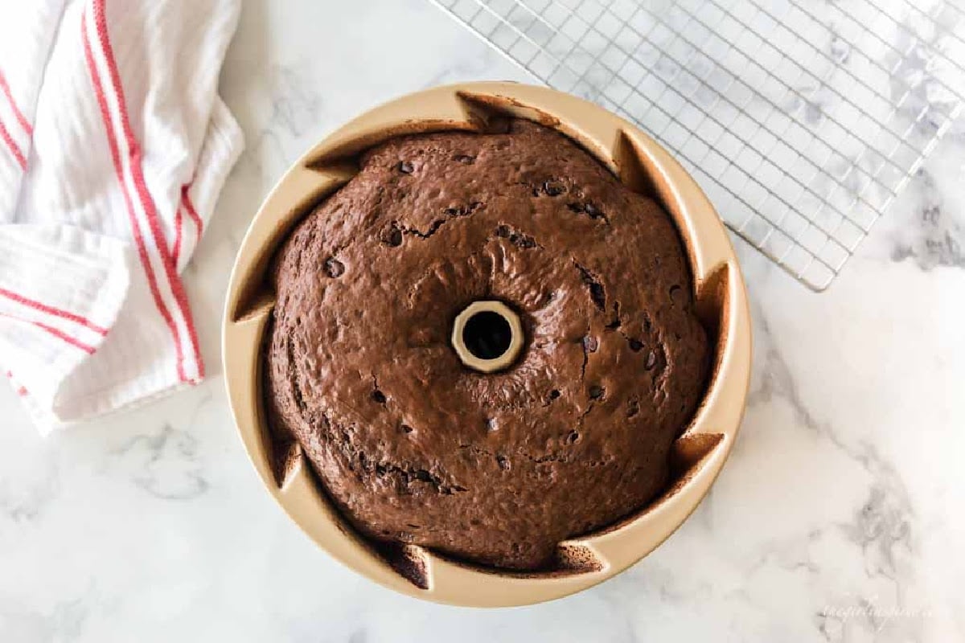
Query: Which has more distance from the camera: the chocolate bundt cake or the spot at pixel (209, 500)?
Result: the spot at pixel (209, 500)
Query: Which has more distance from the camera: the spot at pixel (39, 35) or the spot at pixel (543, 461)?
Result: the spot at pixel (39, 35)
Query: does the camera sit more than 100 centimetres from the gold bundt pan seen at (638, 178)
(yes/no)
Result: no
